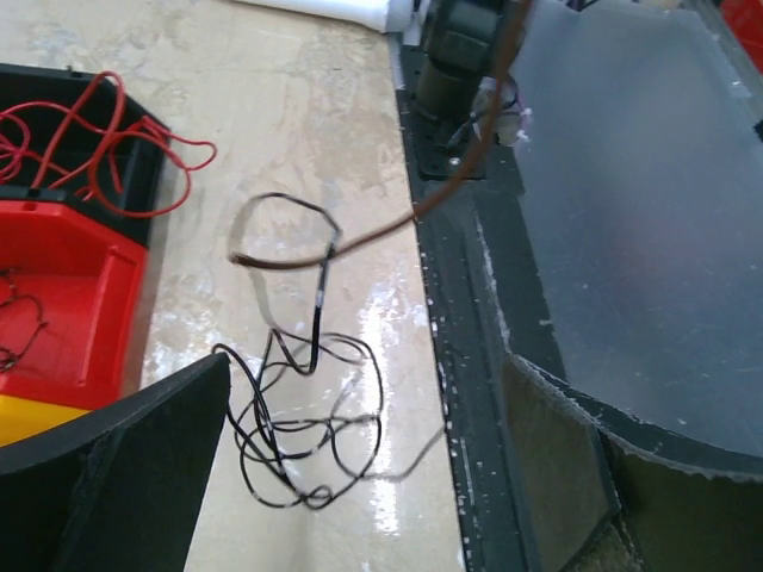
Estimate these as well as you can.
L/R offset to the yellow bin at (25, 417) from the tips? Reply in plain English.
Looks like 184 mm left.

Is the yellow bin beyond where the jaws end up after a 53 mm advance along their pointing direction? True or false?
False

